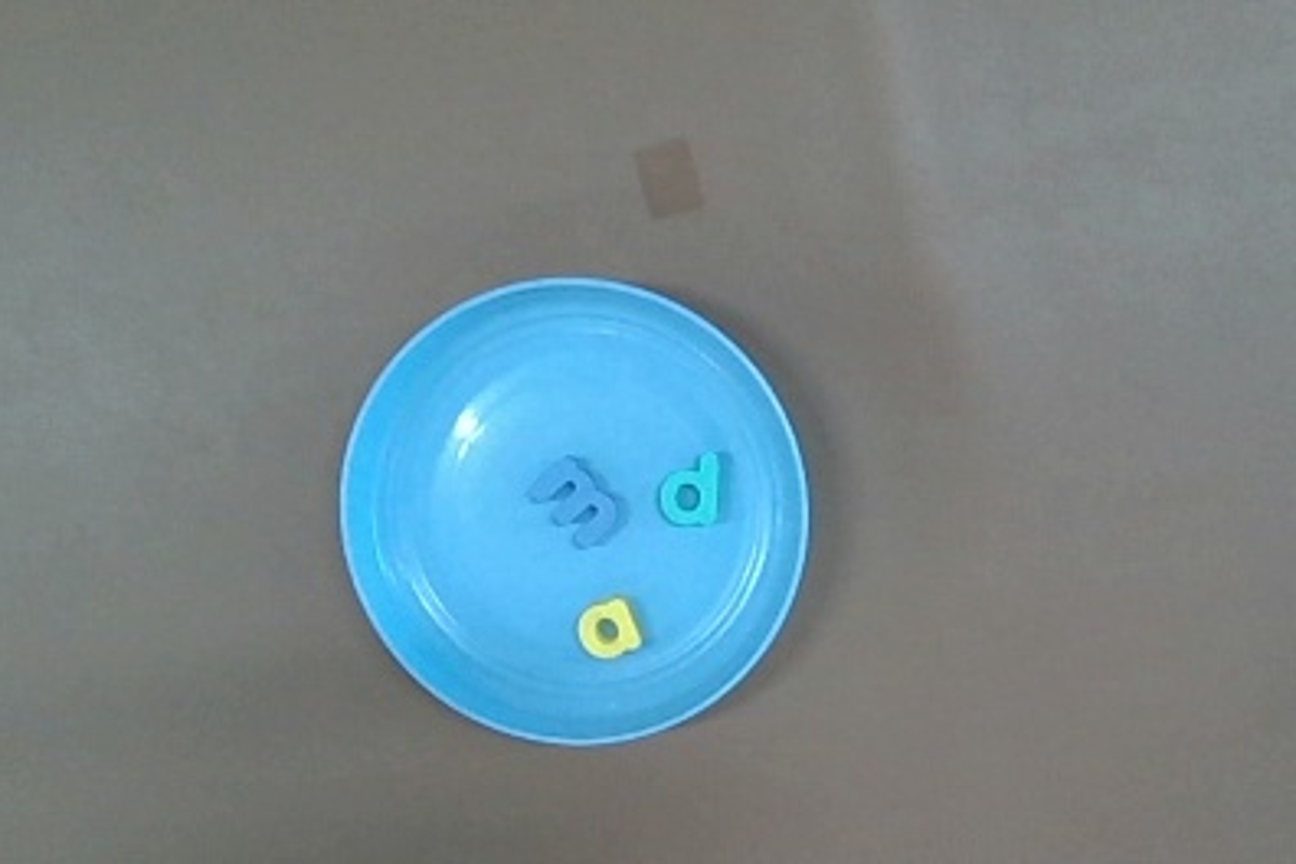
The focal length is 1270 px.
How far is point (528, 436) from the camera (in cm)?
54.9
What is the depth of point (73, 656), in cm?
57.4
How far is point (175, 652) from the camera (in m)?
0.572
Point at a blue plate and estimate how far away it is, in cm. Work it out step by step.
Location: (571, 466)
Edges: (574, 279), (574, 744)
Size in pixels = 744 − 279 = 465 px
True size ≈ 19.9 cm
Distance from the camera = focal length × true size ÷ size in pixels = 1270 × 19.9 ÷ 465 = 54.4 cm
